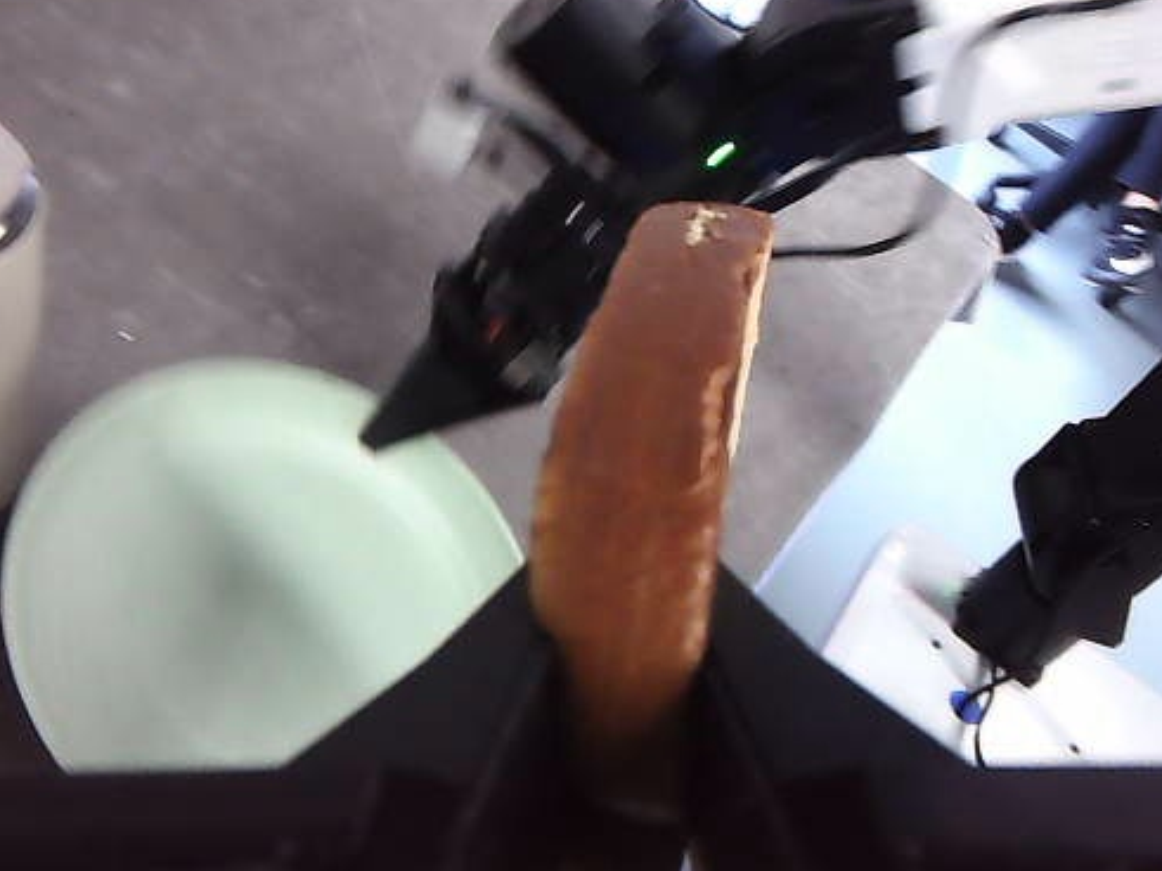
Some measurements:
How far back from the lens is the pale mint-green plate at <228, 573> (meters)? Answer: From the lens, the pale mint-green plate at <228, 573> is about 0.475 meters away.
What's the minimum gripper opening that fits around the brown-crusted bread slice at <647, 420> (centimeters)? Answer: The width across the brown-crusted bread slice at <647, 420> works out to 1.6 centimeters.
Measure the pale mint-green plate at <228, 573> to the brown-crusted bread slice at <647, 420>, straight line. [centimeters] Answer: The distance of the pale mint-green plate at <228, 573> from the brown-crusted bread slice at <647, 420> is about 42.9 centimeters.
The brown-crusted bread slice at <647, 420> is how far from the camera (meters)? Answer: The brown-crusted bread slice at <647, 420> is at a depth of 0.095 meters.
